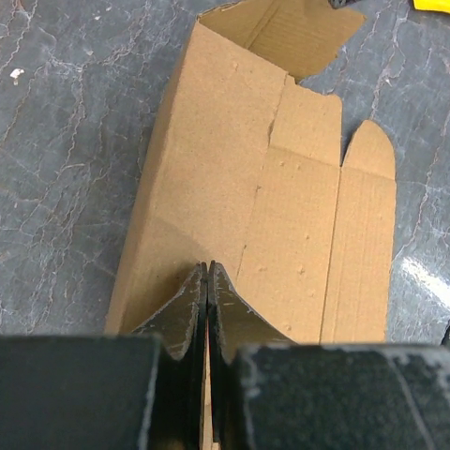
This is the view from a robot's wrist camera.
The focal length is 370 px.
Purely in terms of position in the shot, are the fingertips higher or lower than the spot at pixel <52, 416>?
Higher

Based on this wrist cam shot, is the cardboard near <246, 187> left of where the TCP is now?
No

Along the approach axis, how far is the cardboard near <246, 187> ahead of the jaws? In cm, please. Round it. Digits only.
4

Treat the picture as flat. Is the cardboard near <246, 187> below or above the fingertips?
Above

